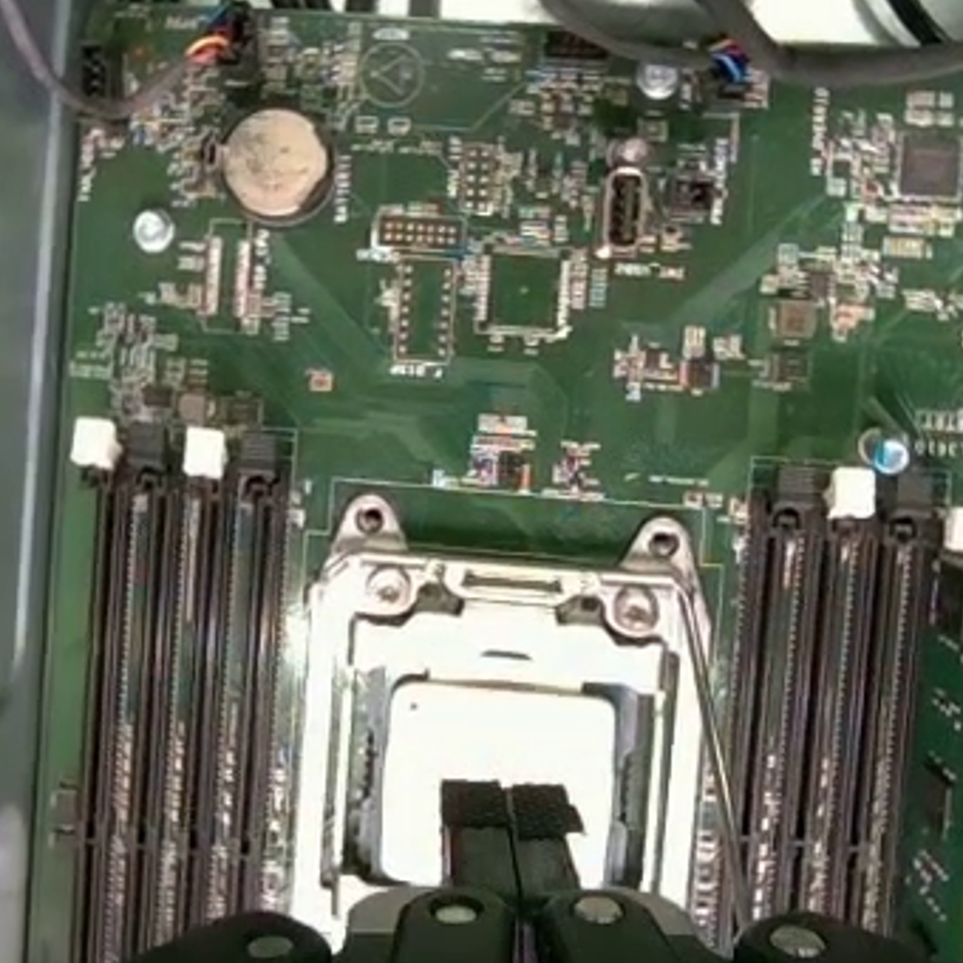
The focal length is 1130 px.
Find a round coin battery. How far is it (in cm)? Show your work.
Position in the image: (273, 165)
Opposite edges: (237, 125), (313, 201)
Size in the image = √((313 - 237)² + (201 - 125)²) = 107 px
Real size ≈ 2.0 cm
Depth = focal length · real size / size in the image = 1130 · 2.0 / 107 = 21.1 cm
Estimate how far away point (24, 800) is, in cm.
22.0
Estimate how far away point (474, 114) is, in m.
0.214
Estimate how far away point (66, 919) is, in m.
0.220
